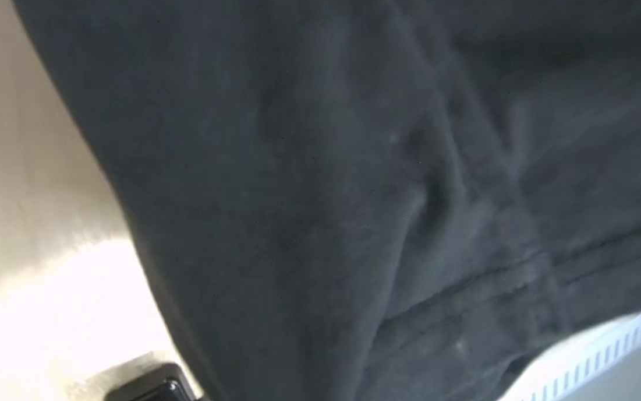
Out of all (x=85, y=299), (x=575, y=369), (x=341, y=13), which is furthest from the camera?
(x=575, y=369)

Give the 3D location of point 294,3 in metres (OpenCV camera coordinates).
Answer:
(-0.008, -0.052, 0.112)

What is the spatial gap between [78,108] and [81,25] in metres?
0.022

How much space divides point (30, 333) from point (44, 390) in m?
0.024

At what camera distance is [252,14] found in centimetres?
11.2

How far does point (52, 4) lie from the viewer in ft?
0.358

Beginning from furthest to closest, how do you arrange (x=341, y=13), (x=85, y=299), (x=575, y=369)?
(x=575, y=369)
(x=85, y=299)
(x=341, y=13)

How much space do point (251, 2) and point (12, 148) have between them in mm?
86

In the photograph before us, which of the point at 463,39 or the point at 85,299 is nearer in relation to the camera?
the point at 463,39

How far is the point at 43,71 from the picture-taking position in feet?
0.389

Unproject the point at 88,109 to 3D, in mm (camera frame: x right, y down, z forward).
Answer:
(-68, -25, 115)

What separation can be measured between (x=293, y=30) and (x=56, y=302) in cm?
12.2

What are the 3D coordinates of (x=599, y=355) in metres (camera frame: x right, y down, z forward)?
(0.213, 0.110, 0.300)

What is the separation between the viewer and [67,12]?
0.110 metres

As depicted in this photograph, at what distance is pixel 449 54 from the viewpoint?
115mm

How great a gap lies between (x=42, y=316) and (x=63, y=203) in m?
0.041

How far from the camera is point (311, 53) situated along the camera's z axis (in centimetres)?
11.2

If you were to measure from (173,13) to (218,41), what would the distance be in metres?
0.014

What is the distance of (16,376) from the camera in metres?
0.142

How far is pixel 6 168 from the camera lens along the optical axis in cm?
12.2

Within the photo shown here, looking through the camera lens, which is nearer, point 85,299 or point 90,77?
point 90,77

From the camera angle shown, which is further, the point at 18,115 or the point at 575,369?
the point at 575,369

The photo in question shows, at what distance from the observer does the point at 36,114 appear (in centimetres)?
12.1
